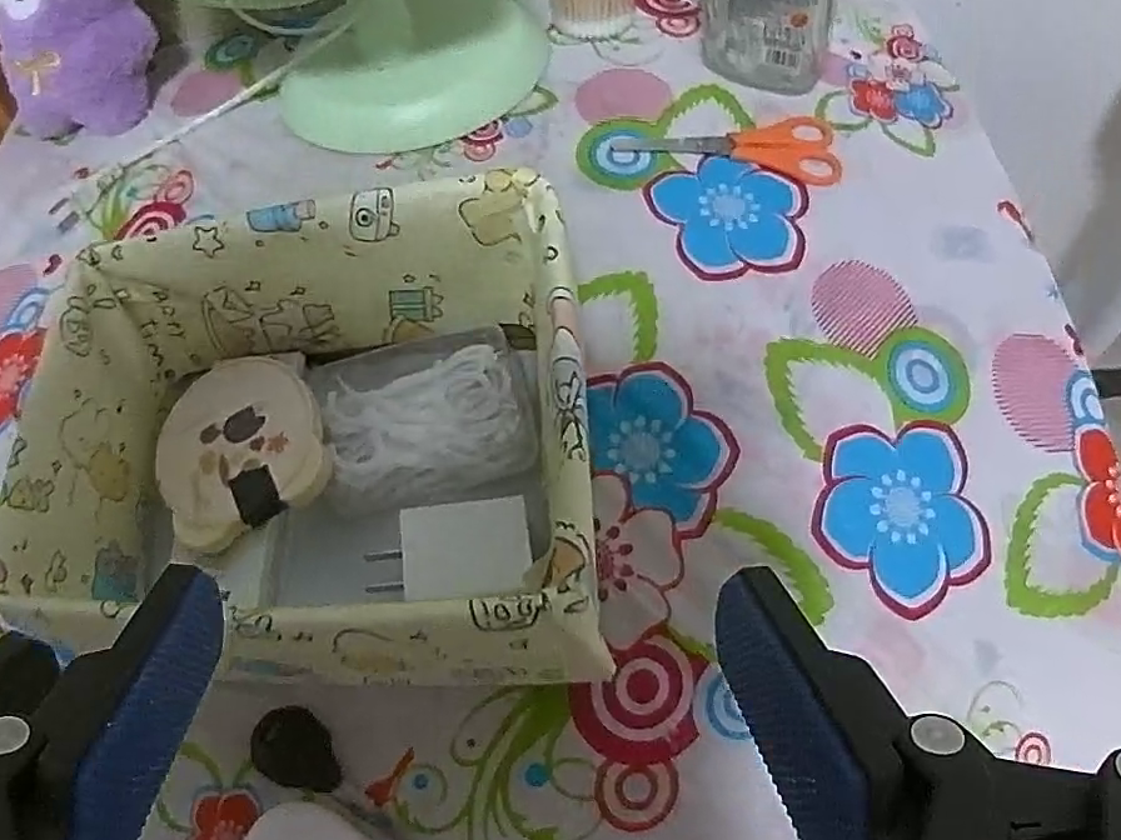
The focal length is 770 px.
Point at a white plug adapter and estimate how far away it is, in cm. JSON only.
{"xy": [468, 546], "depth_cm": 26.4}
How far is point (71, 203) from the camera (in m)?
0.47
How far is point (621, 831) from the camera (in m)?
0.23
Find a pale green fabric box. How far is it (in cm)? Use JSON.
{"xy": [299, 640], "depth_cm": 19.4}
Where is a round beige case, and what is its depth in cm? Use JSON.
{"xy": [243, 453], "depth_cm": 28.8}
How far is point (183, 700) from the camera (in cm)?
9.4
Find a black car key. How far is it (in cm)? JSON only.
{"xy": [295, 749], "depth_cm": 26.3}
